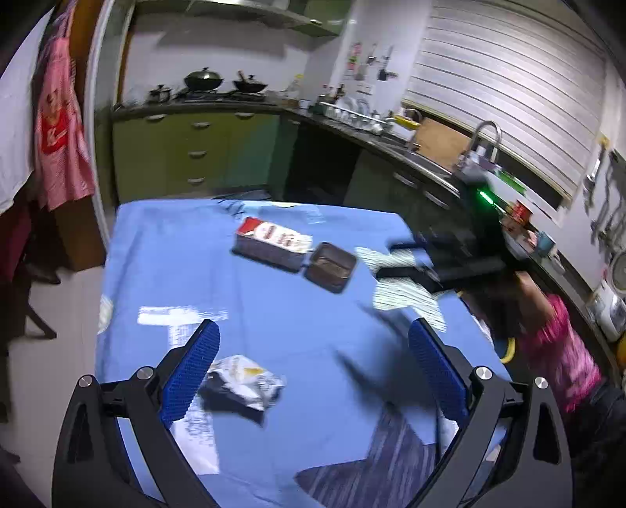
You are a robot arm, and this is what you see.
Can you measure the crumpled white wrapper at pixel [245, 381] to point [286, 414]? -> Approximately 59 millimetres.
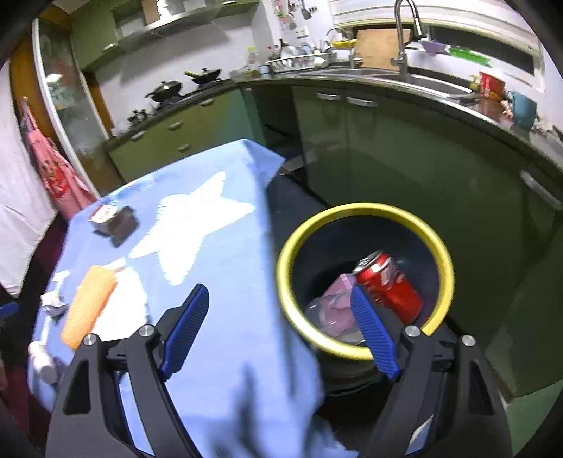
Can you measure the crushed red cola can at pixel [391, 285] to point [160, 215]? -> Approximately 394 millimetres.
